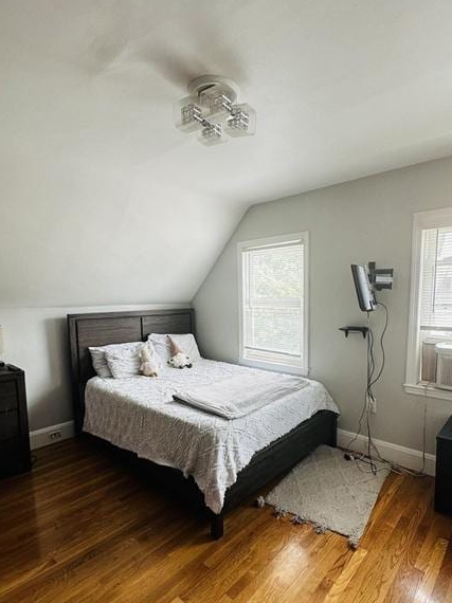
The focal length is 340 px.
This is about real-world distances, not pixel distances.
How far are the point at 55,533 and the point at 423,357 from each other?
2888mm

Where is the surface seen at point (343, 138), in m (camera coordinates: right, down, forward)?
(0.77, -1.04, 2.24)

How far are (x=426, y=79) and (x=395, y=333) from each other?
174 centimetres

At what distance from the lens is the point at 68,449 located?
10.6ft

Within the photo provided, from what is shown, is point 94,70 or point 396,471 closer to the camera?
point 94,70

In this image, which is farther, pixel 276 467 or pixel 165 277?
pixel 165 277

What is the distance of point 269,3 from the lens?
1.27 meters

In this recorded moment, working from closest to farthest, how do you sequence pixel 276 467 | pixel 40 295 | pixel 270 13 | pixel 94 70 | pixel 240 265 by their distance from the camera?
pixel 270 13 → pixel 94 70 → pixel 276 467 → pixel 40 295 → pixel 240 265

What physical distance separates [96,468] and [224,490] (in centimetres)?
149

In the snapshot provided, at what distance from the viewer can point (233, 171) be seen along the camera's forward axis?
9.17 feet

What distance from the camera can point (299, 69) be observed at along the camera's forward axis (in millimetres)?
1597

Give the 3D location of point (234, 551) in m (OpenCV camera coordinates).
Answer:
(0.05, 1.44, 1.80)

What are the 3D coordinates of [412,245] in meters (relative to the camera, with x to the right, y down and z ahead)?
(1.49, -0.43, 2.61)

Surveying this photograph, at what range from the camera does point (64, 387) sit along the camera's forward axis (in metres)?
3.50

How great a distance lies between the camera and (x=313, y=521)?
6.58 ft

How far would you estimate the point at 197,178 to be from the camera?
287cm

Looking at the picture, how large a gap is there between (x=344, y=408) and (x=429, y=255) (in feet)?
4.96

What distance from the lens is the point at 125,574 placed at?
1.69 meters

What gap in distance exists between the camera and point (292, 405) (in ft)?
8.30

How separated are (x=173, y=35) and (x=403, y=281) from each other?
2.23 m

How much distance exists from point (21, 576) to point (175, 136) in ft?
8.54

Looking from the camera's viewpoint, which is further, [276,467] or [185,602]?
[276,467]

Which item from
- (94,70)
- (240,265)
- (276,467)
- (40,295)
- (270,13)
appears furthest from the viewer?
(240,265)
